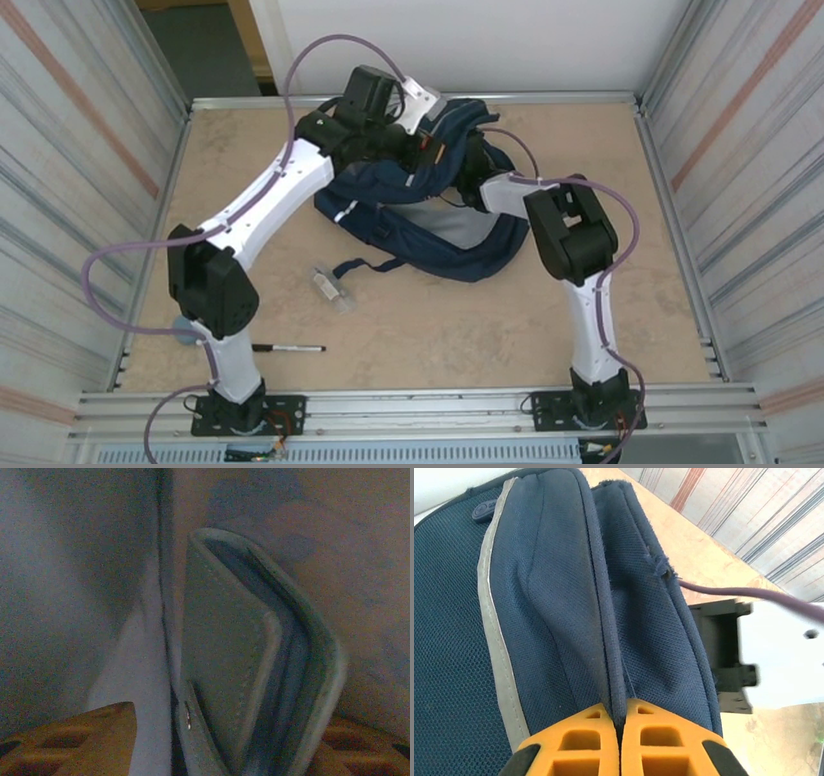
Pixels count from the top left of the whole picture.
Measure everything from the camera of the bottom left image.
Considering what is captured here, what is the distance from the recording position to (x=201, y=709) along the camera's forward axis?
0.288 feet

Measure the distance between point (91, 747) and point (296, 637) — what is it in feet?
0.179

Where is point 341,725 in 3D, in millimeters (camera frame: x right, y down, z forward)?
(39, 29, 72)

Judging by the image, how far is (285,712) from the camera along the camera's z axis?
0.061 metres

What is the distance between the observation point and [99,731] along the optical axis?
0.069 metres

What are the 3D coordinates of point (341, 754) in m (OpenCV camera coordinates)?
(0.031, 0.030, 0.059)

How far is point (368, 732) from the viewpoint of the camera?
68 mm

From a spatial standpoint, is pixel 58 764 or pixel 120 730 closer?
pixel 58 764

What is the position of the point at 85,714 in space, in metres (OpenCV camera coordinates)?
(-0.037, 0.028, 0.079)

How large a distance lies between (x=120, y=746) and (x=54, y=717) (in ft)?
0.108

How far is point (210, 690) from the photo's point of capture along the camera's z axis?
79 mm

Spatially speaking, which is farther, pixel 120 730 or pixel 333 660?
pixel 120 730

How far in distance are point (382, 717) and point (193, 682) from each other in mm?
58

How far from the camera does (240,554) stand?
0.079m

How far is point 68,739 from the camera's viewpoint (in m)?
0.072

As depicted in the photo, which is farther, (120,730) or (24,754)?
(120,730)

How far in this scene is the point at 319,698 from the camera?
5.4 centimetres

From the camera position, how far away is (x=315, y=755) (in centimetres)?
6.0

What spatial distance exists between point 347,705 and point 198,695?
1.83 inches

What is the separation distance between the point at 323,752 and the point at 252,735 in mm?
17

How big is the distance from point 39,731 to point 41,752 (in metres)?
0.011
